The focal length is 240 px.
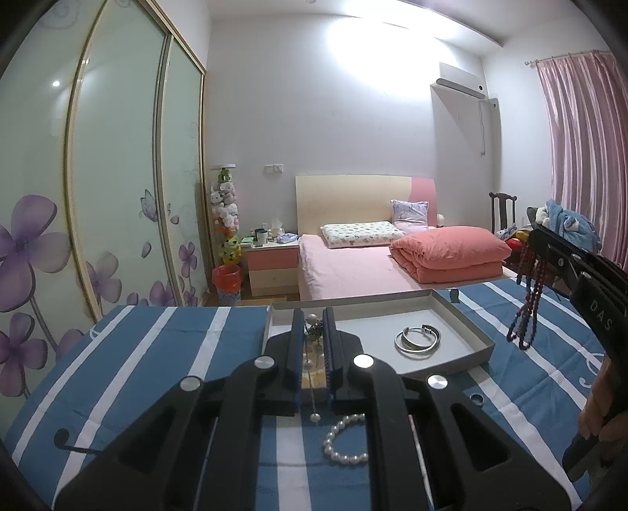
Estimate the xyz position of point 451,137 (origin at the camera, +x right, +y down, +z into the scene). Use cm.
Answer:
(158.9, -136.0, 219.8)

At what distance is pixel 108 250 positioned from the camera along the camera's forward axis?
0.786m

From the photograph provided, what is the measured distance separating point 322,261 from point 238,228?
3.433ft

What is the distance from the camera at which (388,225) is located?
2145 mm

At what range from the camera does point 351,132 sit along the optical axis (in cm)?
210.2

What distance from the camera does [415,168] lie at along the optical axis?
2261mm

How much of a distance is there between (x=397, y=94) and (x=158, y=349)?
9.076ft

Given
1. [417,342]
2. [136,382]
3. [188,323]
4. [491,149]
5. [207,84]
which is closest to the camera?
[136,382]

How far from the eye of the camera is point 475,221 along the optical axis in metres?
2.499

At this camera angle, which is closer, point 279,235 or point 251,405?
point 251,405

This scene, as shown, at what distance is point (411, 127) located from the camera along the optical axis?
84.05 inches

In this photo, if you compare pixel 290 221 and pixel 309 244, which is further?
pixel 290 221

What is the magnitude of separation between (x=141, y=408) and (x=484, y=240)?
1.625 metres

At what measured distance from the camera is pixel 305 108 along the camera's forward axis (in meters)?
1.992

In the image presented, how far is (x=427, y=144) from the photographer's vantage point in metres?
2.199

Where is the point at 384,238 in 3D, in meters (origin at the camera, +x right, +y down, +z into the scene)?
(0.567, -0.148, 1.888)

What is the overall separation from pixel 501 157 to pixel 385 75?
1.789 m

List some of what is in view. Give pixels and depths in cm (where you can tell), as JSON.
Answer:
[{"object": "small ring", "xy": [478, 400]}, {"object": "white pearl bracelet", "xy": [345, 440]}, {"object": "blue striped cloth", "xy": [157, 354], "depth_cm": 31.3}, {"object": "folded quilt", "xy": [451, 252], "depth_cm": 117.2}, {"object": "nightstand", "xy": [273, 263], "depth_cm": 200.8}, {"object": "grey tray", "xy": [452, 321], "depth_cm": 37.2}]
